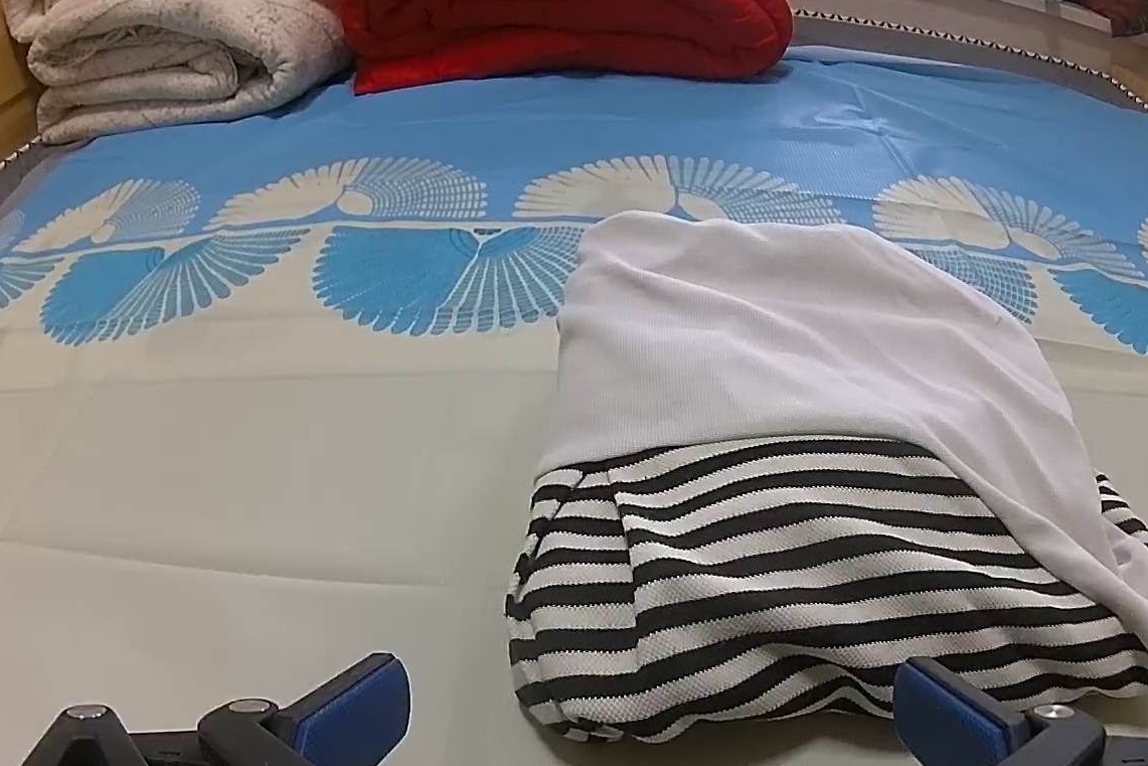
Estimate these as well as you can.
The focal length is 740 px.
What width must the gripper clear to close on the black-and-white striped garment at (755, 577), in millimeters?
101 millimeters
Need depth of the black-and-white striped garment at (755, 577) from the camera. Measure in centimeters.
24.0 centimeters
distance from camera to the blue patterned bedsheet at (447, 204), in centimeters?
57.8 centimeters
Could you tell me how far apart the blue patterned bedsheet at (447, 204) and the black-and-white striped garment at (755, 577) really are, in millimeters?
480 millimeters
